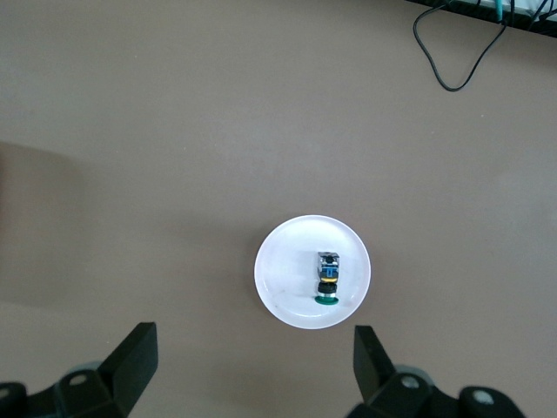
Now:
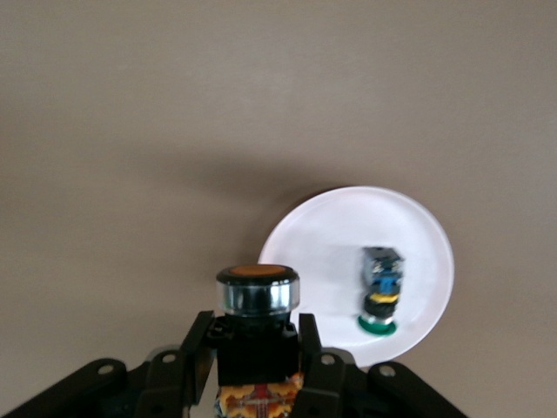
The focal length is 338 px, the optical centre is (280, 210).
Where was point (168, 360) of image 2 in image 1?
on the gripper
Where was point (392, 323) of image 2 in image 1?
[336, 298]
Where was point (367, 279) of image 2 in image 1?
[319, 270]
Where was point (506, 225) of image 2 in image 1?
[403, 240]
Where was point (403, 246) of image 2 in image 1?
[342, 252]
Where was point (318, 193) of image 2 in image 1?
[291, 220]
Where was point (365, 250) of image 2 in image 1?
[319, 254]
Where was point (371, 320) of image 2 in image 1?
[322, 295]
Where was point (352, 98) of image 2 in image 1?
[309, 167]
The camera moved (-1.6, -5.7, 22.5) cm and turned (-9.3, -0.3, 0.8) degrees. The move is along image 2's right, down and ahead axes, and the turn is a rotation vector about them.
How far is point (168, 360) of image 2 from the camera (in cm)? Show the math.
Same point in image 1: it moves with the camera, so can't triangulate
Depth ~ 11.5 cm
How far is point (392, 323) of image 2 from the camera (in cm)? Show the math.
Same point in image 1: (336, 298)
Lens distortion: small
Corrected for the turn = (336, 298) rotated by (9.3, 0.3, -0.8) degrees = (337, 241)
Shift in y = 241 - 323 = -82 px
Pixels from centre = 241 - 210 = 31 px
Depth = (focal length * move down - pixels from centre * move ahead) / shift = (338 * (-5.7) - 31 * 22.5) / (-82) = (-1926.6 - 697.5) / (-82) = -2624.1 / (-82) = 32.0 cm
